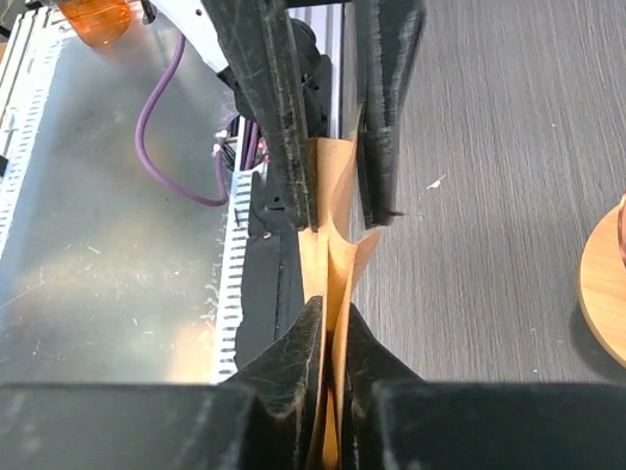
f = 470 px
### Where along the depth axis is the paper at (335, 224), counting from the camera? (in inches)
around 5.5 inches

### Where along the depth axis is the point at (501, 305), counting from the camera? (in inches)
around 15.7 inches

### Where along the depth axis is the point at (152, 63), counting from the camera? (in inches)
around 26.7 inches

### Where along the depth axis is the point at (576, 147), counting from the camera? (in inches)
around 16.9 inches

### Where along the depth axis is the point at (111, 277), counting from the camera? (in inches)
around 21.9 inches

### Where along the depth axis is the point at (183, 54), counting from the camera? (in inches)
around 26.2 inches

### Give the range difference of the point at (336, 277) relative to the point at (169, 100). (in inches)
around -20.2 inches

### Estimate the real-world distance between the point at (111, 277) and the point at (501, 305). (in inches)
around 16.9 inches

